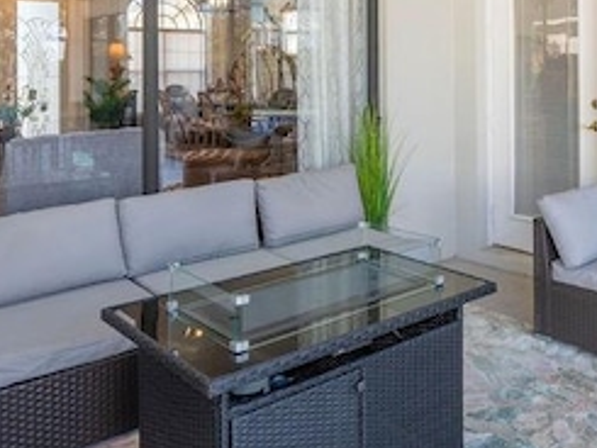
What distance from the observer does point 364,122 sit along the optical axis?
15.0ft

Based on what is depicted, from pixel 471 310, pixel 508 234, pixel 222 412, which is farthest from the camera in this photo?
pixel 508 234

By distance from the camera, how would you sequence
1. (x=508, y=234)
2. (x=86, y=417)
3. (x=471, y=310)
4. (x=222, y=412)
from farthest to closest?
(x=508, y=234) > (x=471, y=310) > (x=86, y=417) > (x=222, y=412)

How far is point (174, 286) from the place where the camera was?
8.92 ft

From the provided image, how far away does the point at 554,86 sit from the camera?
4.68 metres

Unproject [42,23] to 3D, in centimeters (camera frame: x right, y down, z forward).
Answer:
(-128, -103, 350)

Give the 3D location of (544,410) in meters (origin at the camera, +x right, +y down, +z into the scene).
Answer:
(1.04, 0.76, 3.03)

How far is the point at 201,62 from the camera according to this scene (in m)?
4.04

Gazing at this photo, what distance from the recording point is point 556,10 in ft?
15.0

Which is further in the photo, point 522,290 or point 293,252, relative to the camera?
point 522,290

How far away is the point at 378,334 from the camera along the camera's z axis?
2.25 meters

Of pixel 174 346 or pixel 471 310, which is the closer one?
pixel 174 346

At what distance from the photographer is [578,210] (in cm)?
357

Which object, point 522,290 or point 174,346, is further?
point 522,290

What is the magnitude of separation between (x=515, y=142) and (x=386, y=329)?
3.21 metres

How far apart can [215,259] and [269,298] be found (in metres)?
1.12

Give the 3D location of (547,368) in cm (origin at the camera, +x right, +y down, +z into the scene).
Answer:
(120, 67, 342)

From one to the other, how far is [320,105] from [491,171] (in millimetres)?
1452

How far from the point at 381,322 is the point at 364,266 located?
26.9 inches

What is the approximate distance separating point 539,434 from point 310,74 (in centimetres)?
262

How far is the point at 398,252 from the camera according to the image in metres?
3.24

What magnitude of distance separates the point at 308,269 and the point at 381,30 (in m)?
2.41

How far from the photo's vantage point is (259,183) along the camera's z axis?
4014 mm
